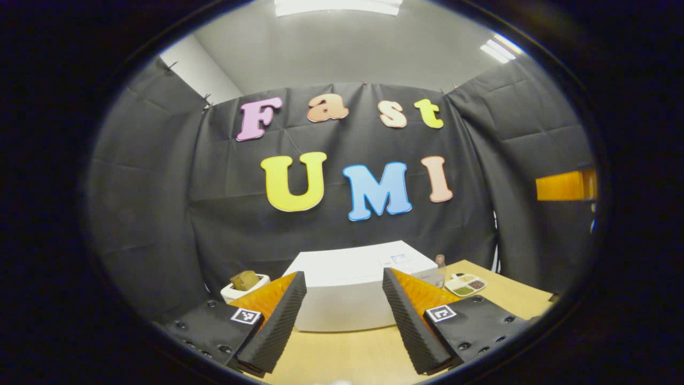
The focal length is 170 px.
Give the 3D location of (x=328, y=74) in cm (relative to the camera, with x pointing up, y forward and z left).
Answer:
(205.7, 196.2, 19.0)

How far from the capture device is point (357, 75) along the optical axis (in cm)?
198.7

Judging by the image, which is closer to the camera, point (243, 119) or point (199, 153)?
point (199, 153)

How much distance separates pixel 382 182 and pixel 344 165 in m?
0.226

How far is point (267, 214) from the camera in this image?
2.576ft

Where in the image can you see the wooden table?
[342,353]

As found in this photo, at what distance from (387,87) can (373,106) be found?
0.952ft

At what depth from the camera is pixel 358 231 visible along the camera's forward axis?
0.846 m

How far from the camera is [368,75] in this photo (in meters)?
1.962

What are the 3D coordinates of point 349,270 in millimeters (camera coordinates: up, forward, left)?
(-241, 442, -22)

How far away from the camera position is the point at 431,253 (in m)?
0.840

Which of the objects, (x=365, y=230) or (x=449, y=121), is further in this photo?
(x=449, y=121)

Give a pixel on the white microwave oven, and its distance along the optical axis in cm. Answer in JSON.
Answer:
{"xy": [347, 299], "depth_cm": 36.5}

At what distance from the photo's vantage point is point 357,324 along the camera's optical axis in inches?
14.42

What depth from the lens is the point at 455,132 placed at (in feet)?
3.226

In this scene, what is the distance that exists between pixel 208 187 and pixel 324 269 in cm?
78.4

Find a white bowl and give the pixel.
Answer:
(257, 287)

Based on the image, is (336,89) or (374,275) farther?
(336,89)

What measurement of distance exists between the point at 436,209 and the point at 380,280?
0.714 metres

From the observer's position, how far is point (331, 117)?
0.943 meters
